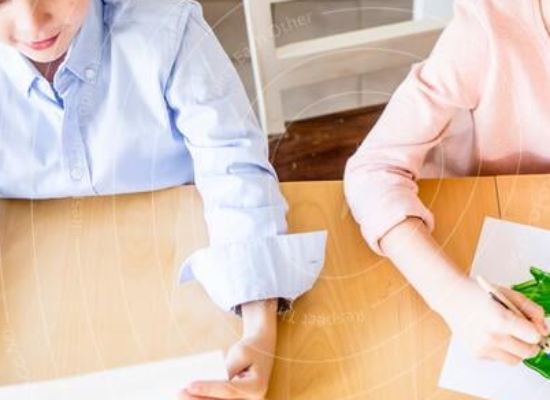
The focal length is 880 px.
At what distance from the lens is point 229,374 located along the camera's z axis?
0.75 metres

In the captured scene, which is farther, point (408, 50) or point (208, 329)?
point (408, 50)

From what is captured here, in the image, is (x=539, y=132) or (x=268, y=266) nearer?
(x=268, y=266)

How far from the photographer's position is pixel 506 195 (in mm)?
862

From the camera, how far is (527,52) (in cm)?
90

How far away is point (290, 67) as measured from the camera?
1.42 meters

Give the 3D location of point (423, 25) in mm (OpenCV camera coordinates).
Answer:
(254, -298, 1494)

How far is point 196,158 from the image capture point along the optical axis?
36.3 inches

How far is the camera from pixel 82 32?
2.86 ft

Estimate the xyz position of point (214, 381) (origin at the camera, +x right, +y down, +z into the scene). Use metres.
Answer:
(-0.05, 0.15, 0.73)

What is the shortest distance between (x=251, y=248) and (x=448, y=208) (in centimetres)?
20

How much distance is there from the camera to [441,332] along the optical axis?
0.77m

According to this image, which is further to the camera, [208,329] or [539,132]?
[539,132]

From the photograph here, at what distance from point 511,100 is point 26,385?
561 mm

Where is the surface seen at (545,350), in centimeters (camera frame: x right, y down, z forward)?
(23, 13, 73)

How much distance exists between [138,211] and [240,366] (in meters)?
0.22

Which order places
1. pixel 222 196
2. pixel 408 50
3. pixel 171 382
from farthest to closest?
pixel 408 50 > pixel 222 196 > pixel 171 382

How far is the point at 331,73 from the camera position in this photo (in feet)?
4.86

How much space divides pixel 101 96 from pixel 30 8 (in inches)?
5.9

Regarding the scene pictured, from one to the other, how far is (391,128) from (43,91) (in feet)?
1.14

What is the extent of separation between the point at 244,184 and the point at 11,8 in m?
0.26

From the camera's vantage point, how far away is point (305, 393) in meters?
0.75

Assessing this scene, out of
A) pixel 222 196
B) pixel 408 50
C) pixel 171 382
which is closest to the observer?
pixel 171 382
